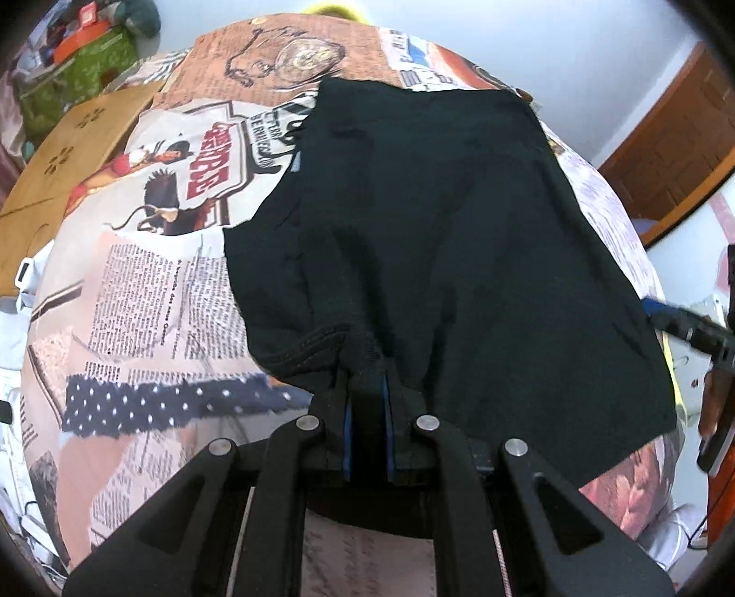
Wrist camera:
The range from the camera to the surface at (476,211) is 0.178 m.
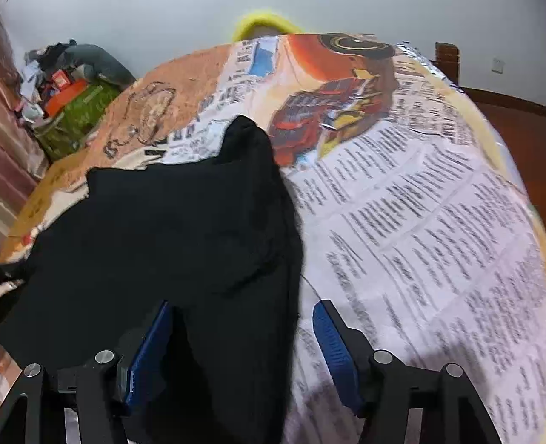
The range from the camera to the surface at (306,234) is 0.154 m.
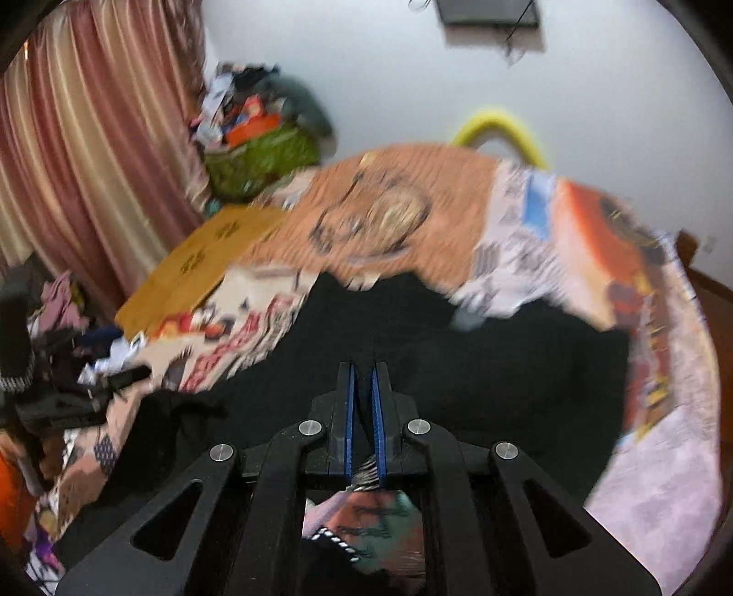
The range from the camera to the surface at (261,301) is 0.424 m.
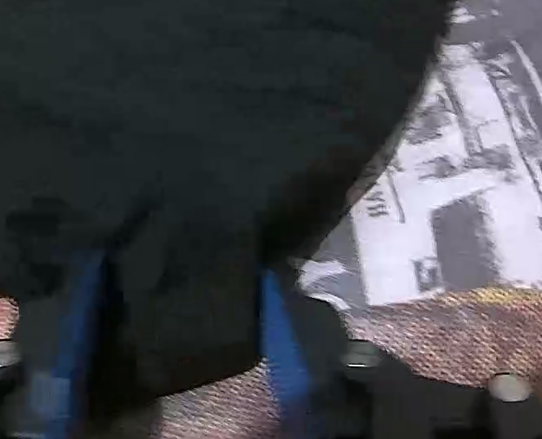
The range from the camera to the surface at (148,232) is 0.117 m.
